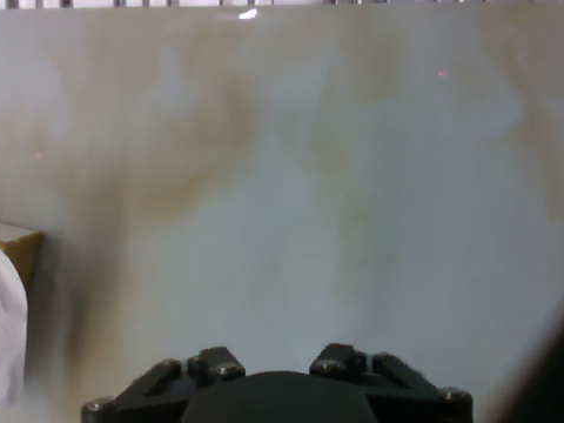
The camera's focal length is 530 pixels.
The depth of the surface at x=418, y=253 is 43 centimetres.
The surface at x=467, y=92 is at a depth of 42 centimetres.
As far as I can tell, the surface at x=367, y=54 is 41 centimetres from the camera.
Measured point to point, the surface at x=418, y=253 and the surface at x=47, y=156 are 30 centimetres apart.
The z-distance from the camera to the surface at x=387, y=295 is 43 centimetres.
The camera's distance to the surface at x=174, y=40 comes out to 41 centimetres.
The camera is separated from the surface at x=47, y=156 by 41 centimetres.
The camera is separated from the surface at x=336, y=145 by 42 centimetres.
